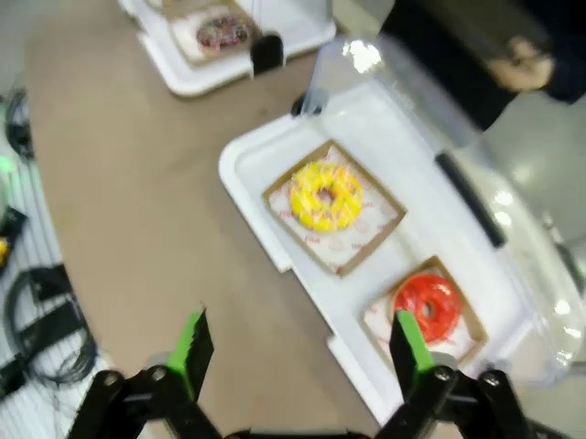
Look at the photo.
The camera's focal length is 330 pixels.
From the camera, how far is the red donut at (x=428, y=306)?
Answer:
39.0cm.
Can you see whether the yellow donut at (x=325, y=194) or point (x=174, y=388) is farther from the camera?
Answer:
The yellow donut at (x=325, y=194).
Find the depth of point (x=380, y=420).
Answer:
35.0cm.
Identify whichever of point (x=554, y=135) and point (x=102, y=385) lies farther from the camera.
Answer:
Point (x=554, y=135).
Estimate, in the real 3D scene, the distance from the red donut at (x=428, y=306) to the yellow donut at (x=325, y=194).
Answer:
19.5cm.
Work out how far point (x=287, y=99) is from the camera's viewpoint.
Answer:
48.2cm.
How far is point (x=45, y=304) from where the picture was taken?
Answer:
47.7cm.
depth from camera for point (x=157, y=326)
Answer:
37.5cm.
